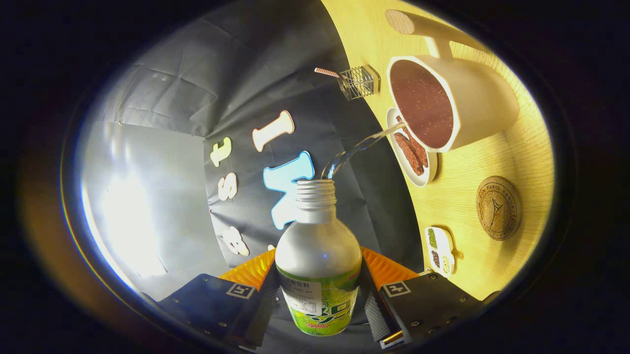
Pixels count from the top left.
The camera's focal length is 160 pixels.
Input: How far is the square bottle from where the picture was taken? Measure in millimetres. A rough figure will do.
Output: not in view
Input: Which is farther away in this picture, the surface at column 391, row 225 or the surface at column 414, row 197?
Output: surface at column 391, row 225
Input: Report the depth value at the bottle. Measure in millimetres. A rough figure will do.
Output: 84
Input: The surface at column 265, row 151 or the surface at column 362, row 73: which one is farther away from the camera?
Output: surface at column 265, row 151
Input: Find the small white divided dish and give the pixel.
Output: column 439, row 250
